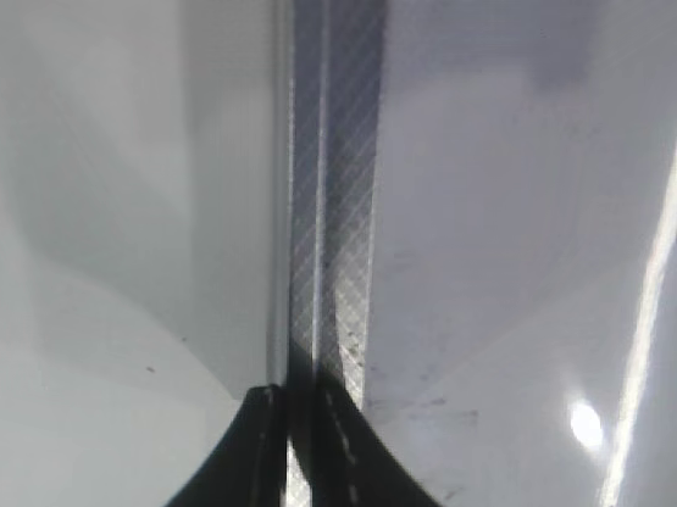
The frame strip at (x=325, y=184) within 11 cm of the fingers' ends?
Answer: yes
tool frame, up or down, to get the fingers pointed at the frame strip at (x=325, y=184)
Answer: up
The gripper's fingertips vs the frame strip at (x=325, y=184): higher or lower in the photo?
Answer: lower
